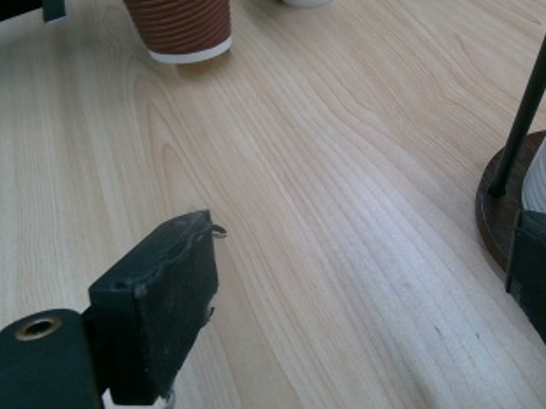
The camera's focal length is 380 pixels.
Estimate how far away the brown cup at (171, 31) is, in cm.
24.9
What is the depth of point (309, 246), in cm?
20.4
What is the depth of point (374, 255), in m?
0.20
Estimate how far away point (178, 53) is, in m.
0.26
